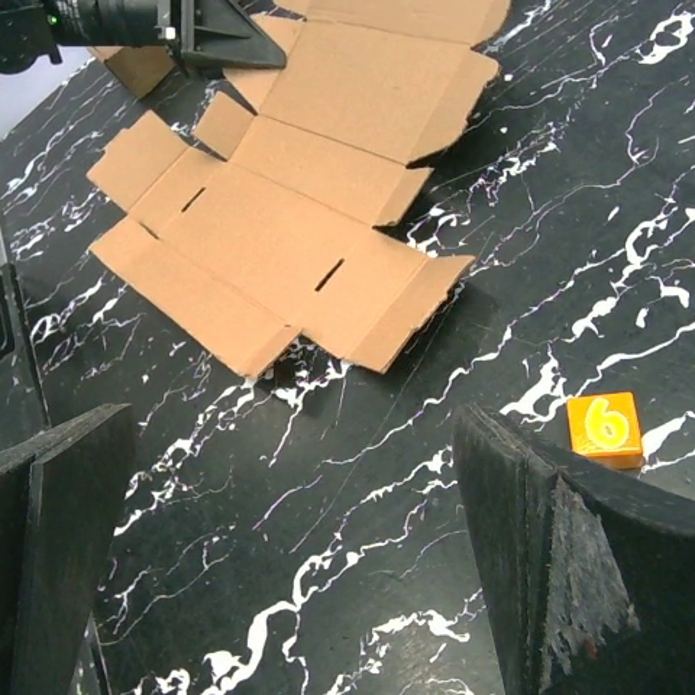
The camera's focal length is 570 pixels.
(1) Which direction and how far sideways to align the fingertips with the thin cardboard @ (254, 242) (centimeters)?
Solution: Something like 4.0 cm left.
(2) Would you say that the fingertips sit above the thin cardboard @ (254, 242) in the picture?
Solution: No.
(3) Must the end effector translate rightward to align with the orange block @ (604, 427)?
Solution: Yes.
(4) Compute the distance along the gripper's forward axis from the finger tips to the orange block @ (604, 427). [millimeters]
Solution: It's 52 mm.
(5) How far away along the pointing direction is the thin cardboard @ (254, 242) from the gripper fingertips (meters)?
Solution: Around 0.268 m forward.
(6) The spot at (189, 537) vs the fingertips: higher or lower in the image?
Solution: In the image, the spot at (189, 537) appears lower than the fingertips.
